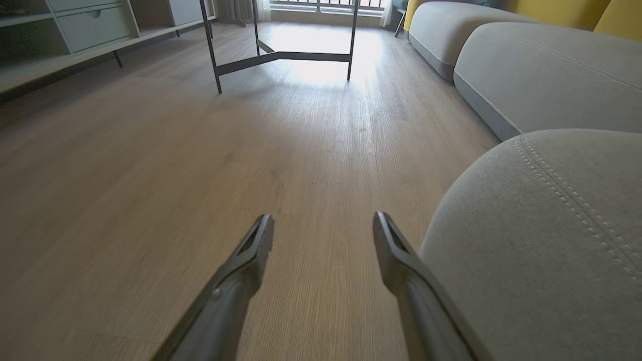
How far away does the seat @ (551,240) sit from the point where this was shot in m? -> About 0.167 m.
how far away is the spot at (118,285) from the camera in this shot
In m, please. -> About 0.445 m.
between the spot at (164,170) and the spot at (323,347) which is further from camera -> The spot at (164,170).
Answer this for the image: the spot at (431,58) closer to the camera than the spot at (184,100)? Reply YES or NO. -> NO.
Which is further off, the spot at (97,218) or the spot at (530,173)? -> The spot at (97,218).
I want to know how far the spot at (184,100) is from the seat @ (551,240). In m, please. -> About 1.271 m.
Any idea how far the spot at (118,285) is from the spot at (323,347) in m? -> About 0.390 m.
